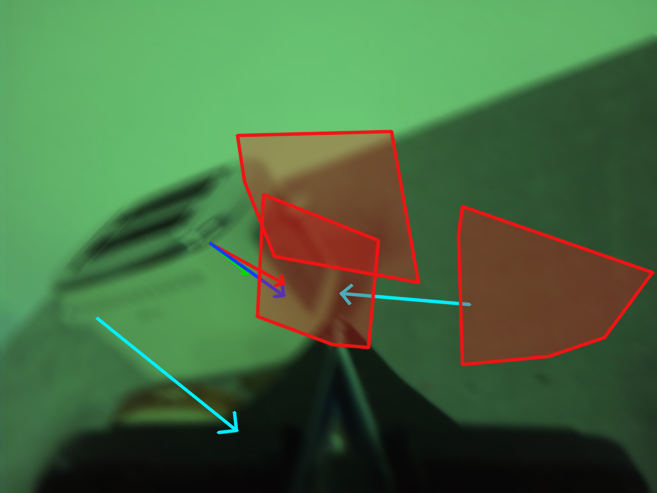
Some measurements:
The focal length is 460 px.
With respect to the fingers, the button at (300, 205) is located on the left.
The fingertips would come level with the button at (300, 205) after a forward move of 31.8 centimeters.
